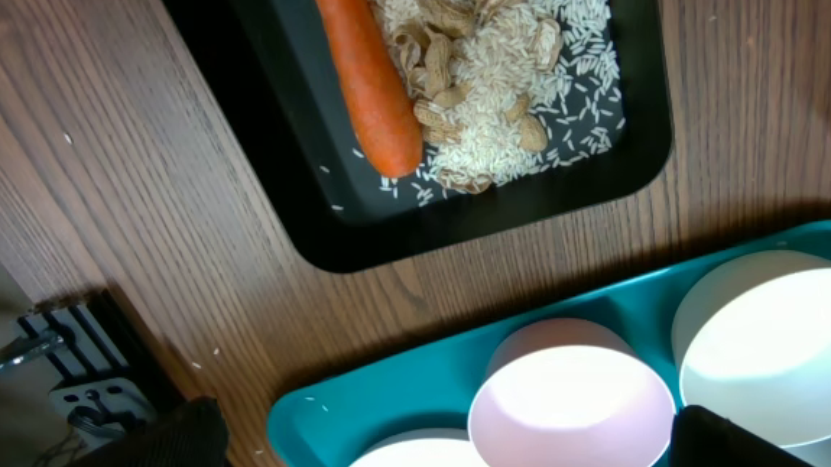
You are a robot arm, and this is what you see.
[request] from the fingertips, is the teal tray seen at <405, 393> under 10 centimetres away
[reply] No
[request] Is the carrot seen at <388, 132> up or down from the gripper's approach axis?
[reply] Up
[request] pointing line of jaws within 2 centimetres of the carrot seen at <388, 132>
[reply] No
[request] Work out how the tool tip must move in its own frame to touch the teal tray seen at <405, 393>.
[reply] Left: 3.1 centimetres / down: 16.1 centimetres / forward: 18.4 centimetres
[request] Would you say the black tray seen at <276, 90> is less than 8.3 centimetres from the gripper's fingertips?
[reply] No
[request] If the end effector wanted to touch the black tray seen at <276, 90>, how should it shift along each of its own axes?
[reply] Left: 8.8 centimetres / up: 4.3 centimetres / forward: 18.0 centimetres
